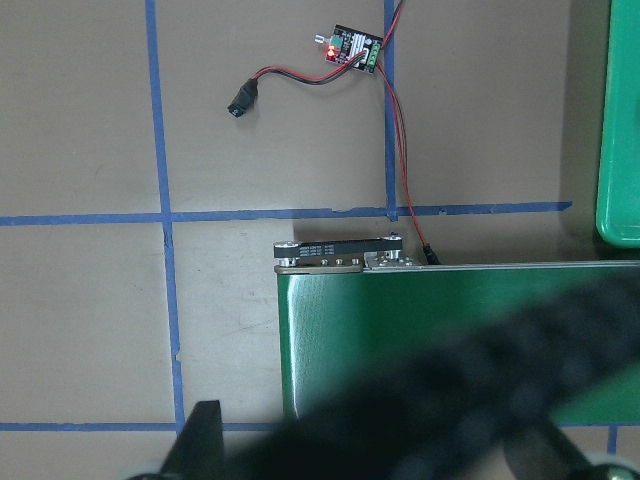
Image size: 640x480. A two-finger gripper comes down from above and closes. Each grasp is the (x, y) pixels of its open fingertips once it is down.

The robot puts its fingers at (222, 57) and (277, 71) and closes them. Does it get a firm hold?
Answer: No

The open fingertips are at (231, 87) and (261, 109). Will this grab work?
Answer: Yes

